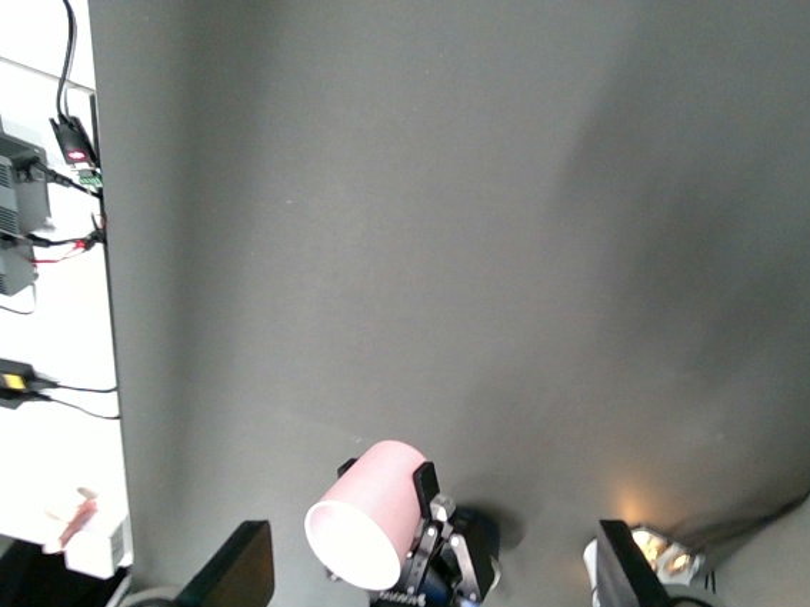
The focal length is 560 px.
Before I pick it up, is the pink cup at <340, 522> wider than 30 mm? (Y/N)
Y.
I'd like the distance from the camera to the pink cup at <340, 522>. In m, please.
Approx. 0.408 m.
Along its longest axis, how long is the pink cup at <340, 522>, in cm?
Approx. 10.8 cm.
